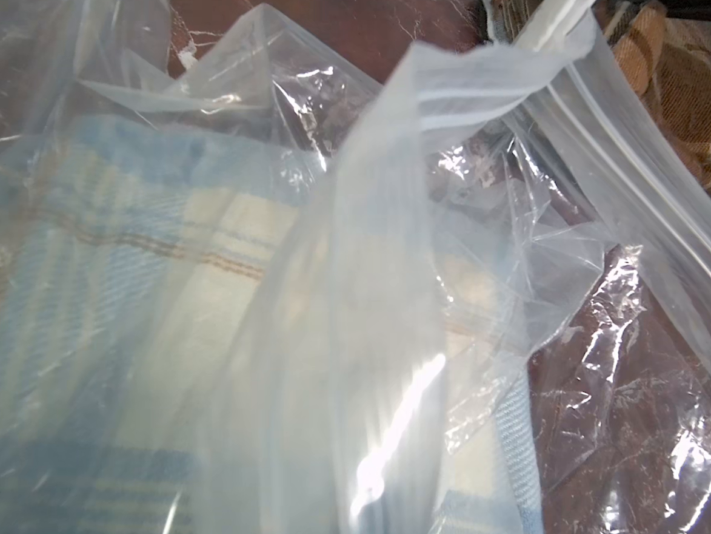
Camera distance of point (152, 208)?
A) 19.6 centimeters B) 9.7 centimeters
A
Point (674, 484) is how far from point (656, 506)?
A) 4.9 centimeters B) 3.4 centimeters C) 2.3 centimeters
C
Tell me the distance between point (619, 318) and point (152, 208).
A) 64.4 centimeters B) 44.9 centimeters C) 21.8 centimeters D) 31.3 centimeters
D
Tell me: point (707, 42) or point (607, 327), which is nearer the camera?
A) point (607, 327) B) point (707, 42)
A
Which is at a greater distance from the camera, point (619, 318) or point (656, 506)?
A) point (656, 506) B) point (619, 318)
B
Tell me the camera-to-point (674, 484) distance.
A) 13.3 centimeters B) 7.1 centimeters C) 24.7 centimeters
C
